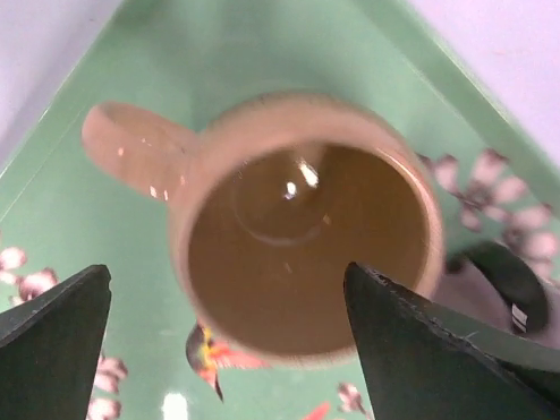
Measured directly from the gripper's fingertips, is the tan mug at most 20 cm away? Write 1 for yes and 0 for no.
1

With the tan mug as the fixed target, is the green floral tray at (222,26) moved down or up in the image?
down

